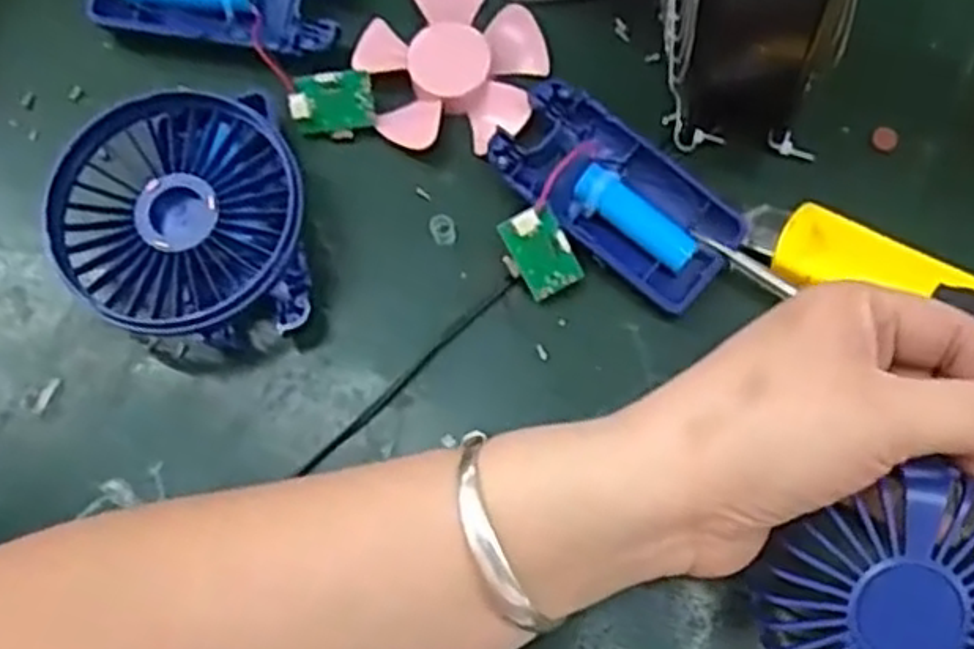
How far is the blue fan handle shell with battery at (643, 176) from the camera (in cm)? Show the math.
Edges: (497, 134), (699, 296)
Actual span ≈ 9.5 cm
Span in the image = √((699 − 497)² + (296 − 134)²) = 259 px
Focal length ≈ 940 px
Distance from the camera = focal length × actual span ÷ span in the image = 940 × 9.5 ÷ 259 = 34.5 cm
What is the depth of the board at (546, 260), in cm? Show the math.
Edges: (516, 213), (559, 293)
Actual span ≈ 3.3 cm
Span in the image = √((559 − 516)² + (293 − 213)²) = 91 px
Distance from the camera = focal length × actual span ÷ span in the image = 940 × 3.3 ÷ 91 = 34.1 cm
